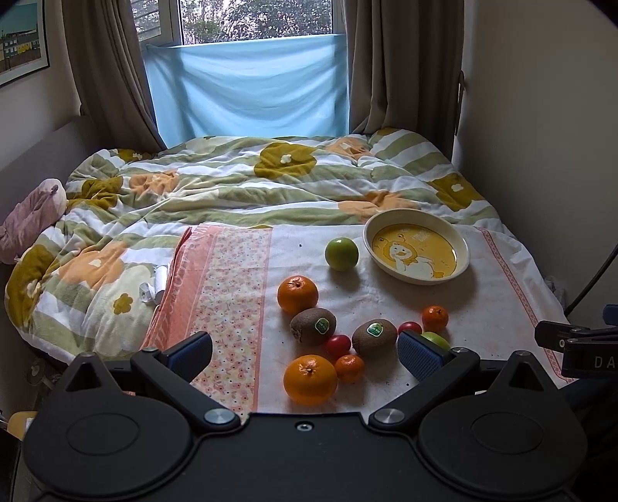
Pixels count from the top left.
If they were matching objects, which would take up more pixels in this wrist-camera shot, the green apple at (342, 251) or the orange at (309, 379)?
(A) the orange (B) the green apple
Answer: A
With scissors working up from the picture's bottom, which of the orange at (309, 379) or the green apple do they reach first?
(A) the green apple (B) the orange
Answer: B
